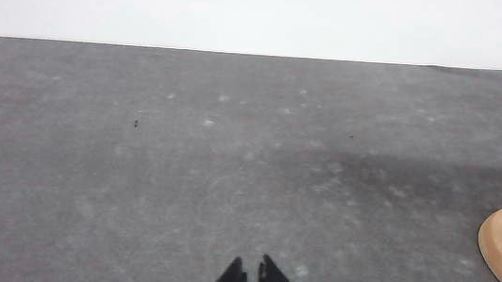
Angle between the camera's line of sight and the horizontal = 28 degrees
